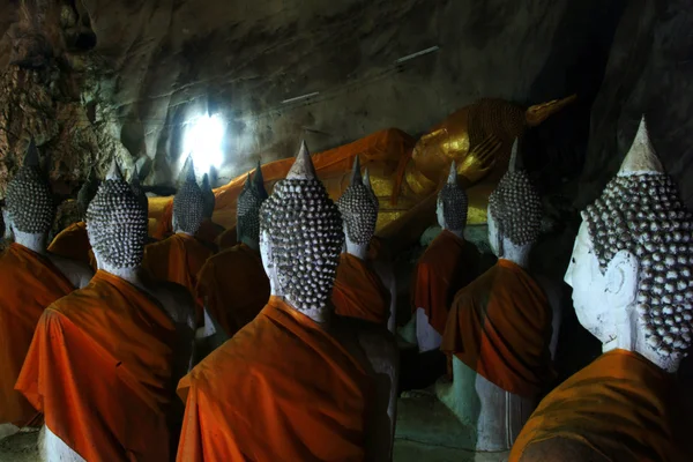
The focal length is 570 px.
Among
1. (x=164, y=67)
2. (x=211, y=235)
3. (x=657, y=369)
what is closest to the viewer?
(x=657, y=369)

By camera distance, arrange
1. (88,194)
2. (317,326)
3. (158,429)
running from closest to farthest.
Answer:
(317,326) → (158,429) → (88,194)

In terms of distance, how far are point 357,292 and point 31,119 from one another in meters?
10.4

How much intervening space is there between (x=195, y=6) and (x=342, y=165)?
4.69 meters

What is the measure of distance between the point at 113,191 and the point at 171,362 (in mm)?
913

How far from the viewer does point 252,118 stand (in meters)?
11.7

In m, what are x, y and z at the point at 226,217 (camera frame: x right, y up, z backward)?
(-1.94, 0.22, -9.19)

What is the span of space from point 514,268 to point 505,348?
0.44 m

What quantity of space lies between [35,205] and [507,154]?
6.28m

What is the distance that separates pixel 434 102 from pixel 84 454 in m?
8.96

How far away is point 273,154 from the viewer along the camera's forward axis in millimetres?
11547

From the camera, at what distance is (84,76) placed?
11719 millimetres

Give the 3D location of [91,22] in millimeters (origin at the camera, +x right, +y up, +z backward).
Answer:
(-5117, 4189, -11391)

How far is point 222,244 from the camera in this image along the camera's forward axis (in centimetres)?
642

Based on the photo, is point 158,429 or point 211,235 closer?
point 158,429

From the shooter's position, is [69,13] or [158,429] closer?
[158,429]

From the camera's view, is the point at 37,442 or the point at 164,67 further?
the point at 164,67

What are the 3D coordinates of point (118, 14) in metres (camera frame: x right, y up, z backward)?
(-4.56, 4.33, -11.34)

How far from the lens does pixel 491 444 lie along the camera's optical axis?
3.03m

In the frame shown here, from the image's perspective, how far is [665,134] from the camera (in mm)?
5832

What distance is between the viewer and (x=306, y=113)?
1137 centimetres

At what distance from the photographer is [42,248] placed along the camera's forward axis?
372 centimetres

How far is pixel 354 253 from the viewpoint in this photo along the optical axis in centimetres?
401
